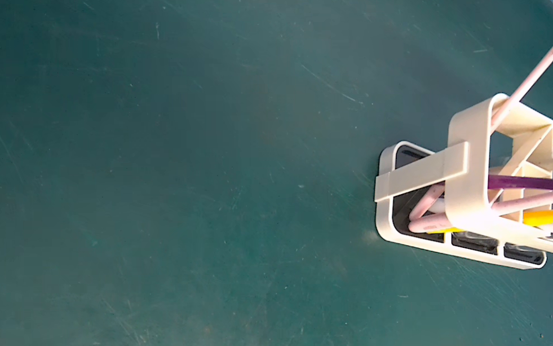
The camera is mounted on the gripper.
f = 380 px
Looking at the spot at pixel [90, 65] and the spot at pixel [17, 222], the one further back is the spot at pixel [90, 65].
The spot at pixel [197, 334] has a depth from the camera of twenty-five centimetres.
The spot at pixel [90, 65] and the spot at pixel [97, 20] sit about three centimetres from each other.
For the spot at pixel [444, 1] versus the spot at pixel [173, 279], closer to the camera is the spot at pixel [173, 279].
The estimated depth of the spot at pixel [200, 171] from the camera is twenty-seven centimetres.
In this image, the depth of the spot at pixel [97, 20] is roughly twenty-seven centimetres.
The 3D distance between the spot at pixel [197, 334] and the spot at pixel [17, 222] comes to twelve centimetres.
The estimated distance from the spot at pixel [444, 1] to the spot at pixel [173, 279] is thirty-six centimetres.
